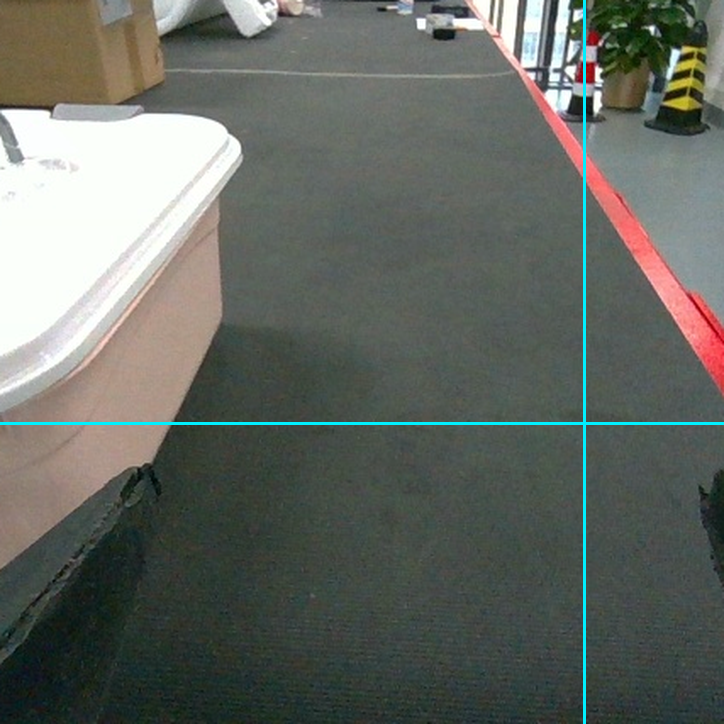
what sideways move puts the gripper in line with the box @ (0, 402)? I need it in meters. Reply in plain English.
The lateral move that lines the hand up with the box @ (0, 402) is 0.14 m left.
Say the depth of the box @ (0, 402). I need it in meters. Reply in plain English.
The depth of the box @ (0, 402) is 0.23 m.
